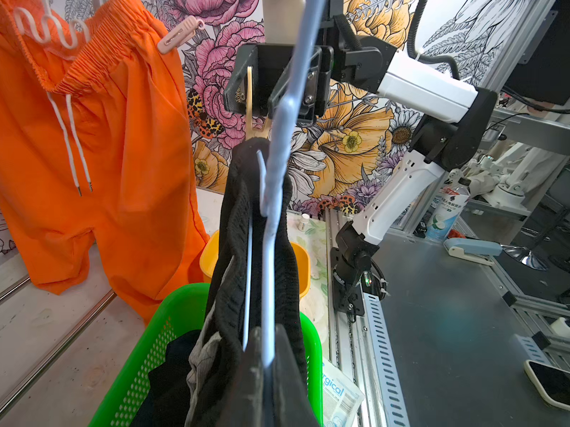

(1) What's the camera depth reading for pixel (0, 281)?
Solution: 442 mm from the camera.
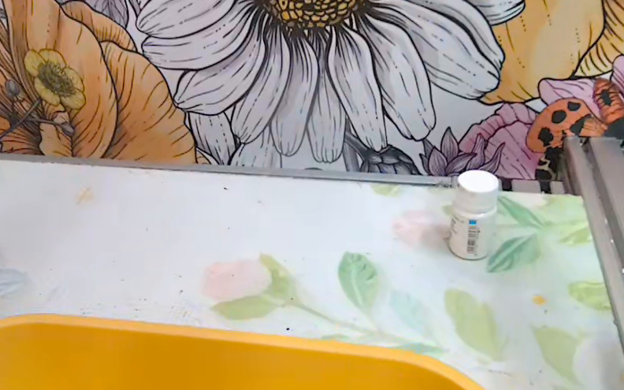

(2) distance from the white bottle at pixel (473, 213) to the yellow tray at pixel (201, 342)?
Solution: Looks like 189 mm.
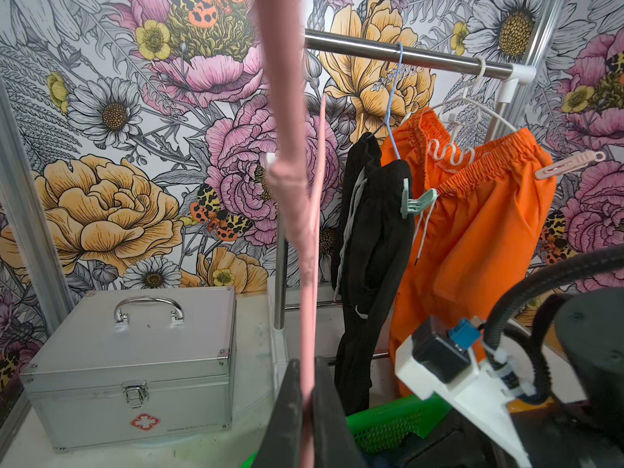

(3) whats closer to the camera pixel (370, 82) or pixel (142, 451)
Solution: That would be pixel (142, 451).
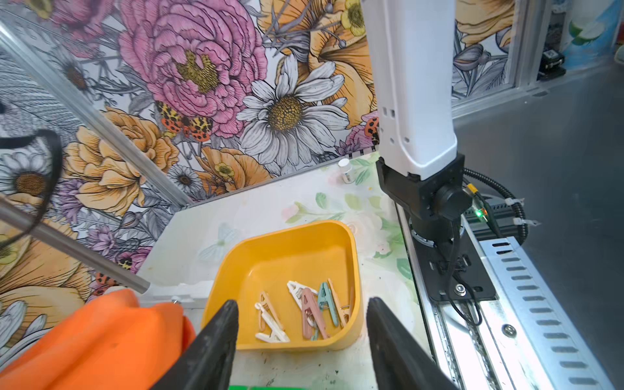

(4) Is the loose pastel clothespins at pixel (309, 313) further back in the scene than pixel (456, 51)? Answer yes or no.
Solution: No.
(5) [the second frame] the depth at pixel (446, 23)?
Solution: Pixel (446, 23) sits about 435 mm away.
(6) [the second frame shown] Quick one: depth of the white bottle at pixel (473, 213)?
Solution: The camera is 327 mm from the white bottle at pixel (473, 213).
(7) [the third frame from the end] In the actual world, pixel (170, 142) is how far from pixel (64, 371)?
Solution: Looks like 346 mm.
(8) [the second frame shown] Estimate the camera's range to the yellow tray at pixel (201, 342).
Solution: The depth is 215 mm.
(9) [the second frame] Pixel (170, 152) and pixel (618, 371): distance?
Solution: About 446 mm apart.
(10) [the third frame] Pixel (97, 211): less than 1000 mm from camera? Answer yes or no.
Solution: Yes.
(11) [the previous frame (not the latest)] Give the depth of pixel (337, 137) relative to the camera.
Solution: I'd estimate 664 mm.
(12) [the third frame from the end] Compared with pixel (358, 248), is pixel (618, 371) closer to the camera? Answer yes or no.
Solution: Yes.
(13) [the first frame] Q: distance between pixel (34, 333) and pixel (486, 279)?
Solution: It comes to 1109 mm.
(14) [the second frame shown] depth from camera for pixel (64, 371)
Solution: Close to 235 mm.
